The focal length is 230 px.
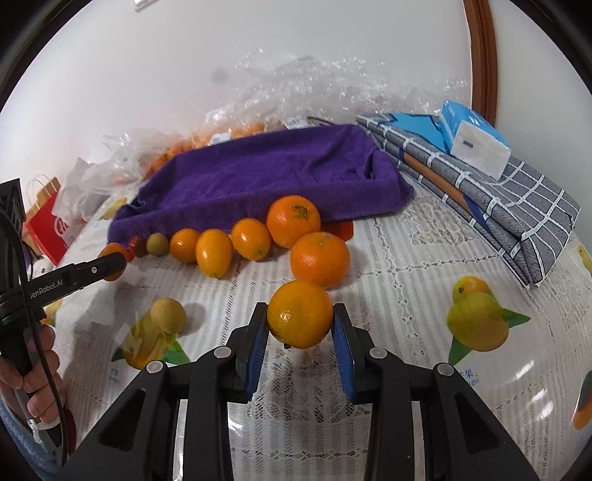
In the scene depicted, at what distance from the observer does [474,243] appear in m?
0.164

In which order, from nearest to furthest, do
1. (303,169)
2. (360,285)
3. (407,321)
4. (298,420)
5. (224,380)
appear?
(224,380) → (298,420) → (407,321) → (360,285) → (303,169)

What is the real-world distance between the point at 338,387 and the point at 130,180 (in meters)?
0.523

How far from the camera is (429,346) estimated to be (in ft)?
0.375

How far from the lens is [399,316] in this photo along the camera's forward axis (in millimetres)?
133

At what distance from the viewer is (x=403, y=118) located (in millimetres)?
299

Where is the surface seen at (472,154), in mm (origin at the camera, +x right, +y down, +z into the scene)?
(227, -128, 217)

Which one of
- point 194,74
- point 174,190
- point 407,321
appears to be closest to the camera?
point 407,321

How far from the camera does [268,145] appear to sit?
0.343 meters

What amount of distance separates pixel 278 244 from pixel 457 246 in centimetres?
15.6

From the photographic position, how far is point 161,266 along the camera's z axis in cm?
20.0

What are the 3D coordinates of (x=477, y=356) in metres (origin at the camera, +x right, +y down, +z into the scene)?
(0.111, 0.065, 0.099)

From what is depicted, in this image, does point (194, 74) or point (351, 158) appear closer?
point (351, 158)

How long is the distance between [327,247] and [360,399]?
10.0 cm

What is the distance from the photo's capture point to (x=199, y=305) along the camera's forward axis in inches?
6.33

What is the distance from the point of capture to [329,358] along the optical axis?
4.76 inches

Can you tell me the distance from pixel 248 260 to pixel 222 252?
26 mm

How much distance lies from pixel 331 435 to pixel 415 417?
4.4 cm

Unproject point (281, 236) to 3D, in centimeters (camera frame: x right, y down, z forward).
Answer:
(-1.4, -1.1, 17.2)

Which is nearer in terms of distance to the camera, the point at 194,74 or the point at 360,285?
the point at 360,285

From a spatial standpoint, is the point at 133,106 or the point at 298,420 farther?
the point at 133,106

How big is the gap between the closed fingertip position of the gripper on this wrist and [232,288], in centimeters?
6.8

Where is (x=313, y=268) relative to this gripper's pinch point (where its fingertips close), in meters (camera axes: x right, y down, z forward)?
(0.007, -0.026, 0.015)

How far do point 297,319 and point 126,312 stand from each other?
0.570 feet

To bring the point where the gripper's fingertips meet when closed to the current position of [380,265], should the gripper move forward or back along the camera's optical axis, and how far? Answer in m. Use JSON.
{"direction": "forward", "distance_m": 0.037}

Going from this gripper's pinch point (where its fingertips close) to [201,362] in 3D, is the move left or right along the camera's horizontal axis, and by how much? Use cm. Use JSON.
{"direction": "left", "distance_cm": 3.5}

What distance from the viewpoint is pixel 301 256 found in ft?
0.492
